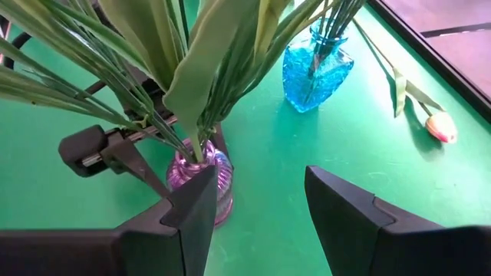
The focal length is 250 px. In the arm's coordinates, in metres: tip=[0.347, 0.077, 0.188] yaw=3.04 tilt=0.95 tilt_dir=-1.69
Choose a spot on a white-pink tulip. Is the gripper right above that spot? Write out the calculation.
White-pink tulip: at (439, 126)
Spot straight below the gripper: (250, 252)
Error right in the image ≈ 0.272 m
Error up in the image ≈ 0.161 m
Image right, in the arm's axes = (cos(yaw), sin(yaw)) = (cos(3.04), sin(3.04)) = (-0.995, 0.101)
Image up, in the arm's axes = (-sin(yaw), cos(yaw)) = (-0.101, -0.995)
Move = error right × image right + error up × image up = 0.272 × (-0.995, 0.101) + 0.161 × (-0.101, -0.995) = (-0.287, -0.133) m
New position = tip + move = (0.347, 0.077) + (-0.287, -0.133) = (0.060, -0.056) m
Length of the move = √((-0.287)² + (-0.133)²) = 0.316 m
Lined up (within 0.02 m)? 0.316 ≥ 0.02, so no
